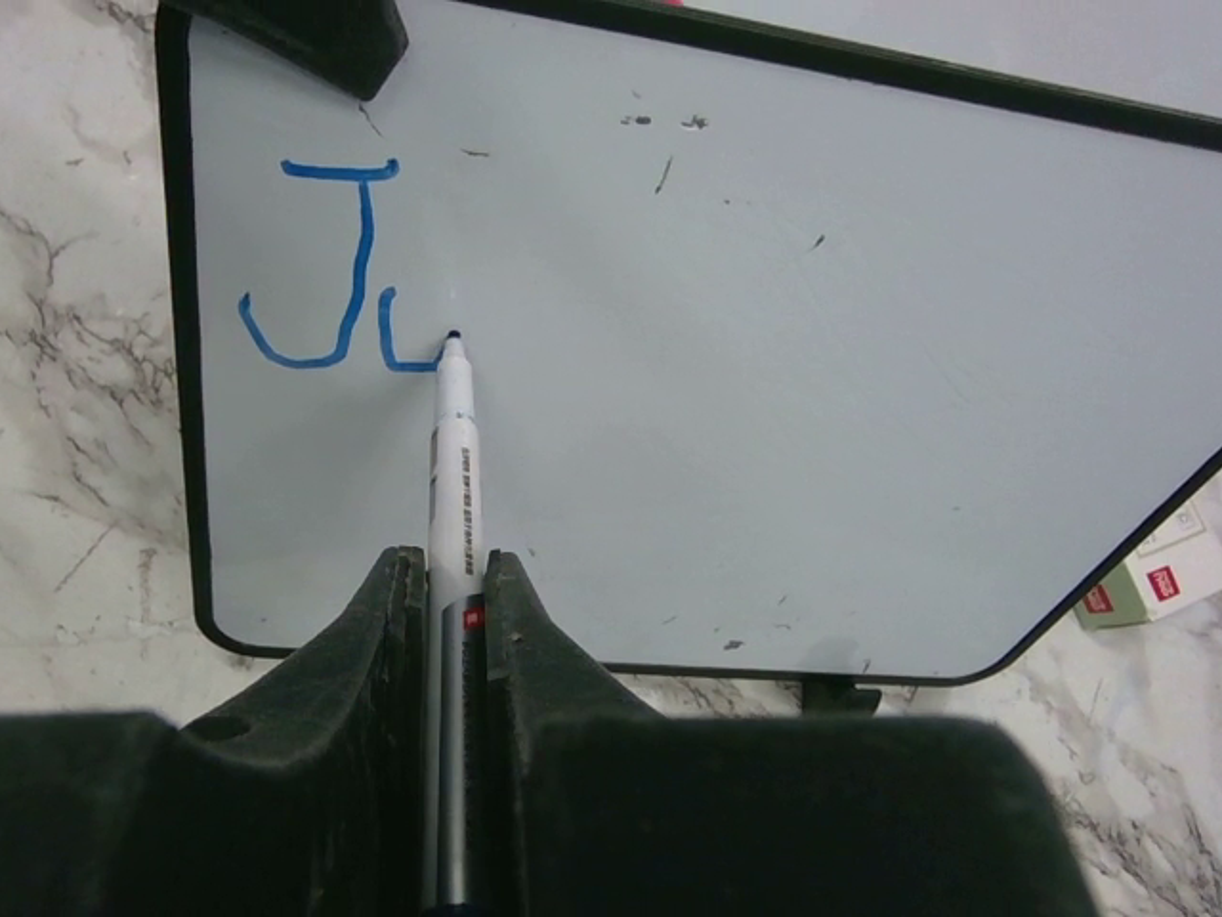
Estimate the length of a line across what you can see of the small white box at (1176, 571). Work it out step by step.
Real span ~ 5.8 cm
Endpoints: (1117, 626), (1215, 537)
Span in the image = sqrt((1215 - 1117)**2 + (626 - 537)**2) = 132 px
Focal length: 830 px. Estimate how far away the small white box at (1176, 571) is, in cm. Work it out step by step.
Distance = focal length * real span / span in the image = 830 * 5.8 / 132 = 36.5 cm
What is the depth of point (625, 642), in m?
0.287
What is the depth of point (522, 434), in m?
0.219
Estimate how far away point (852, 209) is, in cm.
18.1
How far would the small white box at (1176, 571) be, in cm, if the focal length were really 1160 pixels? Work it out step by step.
Distance = focal length * real span / span in the image = 1160 * 5.8 / 132 = 51.0 cm
